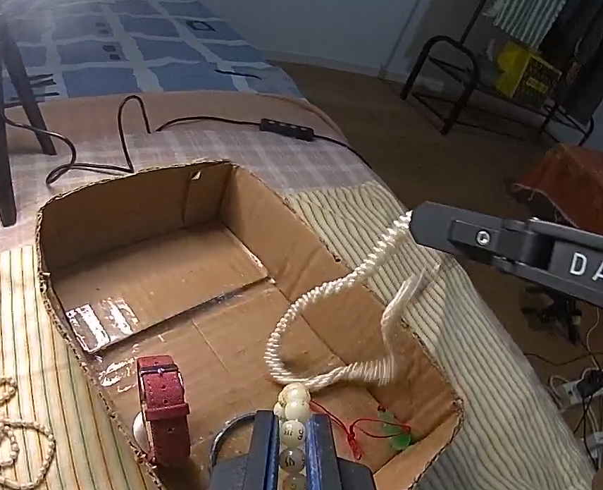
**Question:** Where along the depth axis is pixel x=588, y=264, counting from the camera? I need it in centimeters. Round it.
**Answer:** ~9 centimeters.

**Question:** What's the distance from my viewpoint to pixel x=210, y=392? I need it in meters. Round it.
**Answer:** ~0.25 meters.

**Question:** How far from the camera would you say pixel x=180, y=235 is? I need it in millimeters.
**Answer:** ~344 millimeters.

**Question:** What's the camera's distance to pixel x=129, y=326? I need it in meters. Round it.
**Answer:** ~0.27 meters.

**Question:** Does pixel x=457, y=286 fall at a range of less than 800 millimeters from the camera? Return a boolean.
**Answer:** True

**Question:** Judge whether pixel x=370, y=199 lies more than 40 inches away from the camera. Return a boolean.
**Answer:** False

